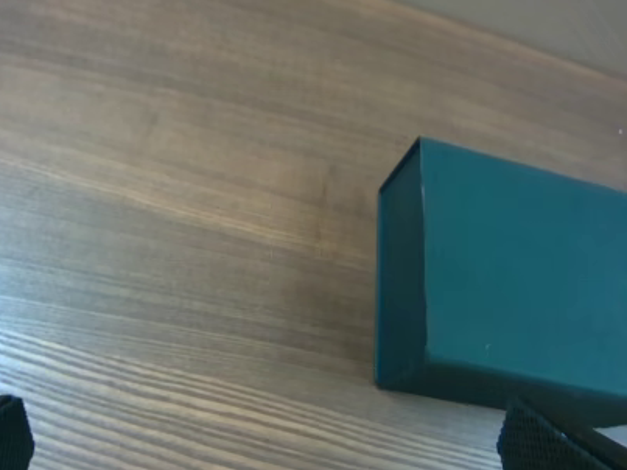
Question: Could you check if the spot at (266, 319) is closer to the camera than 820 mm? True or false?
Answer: True

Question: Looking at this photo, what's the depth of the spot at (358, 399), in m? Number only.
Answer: 0.375

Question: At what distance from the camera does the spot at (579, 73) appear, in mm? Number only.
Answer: 671

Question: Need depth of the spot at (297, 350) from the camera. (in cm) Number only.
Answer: 37.8

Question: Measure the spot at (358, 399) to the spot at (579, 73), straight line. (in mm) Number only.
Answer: 534

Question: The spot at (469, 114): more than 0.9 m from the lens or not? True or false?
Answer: False

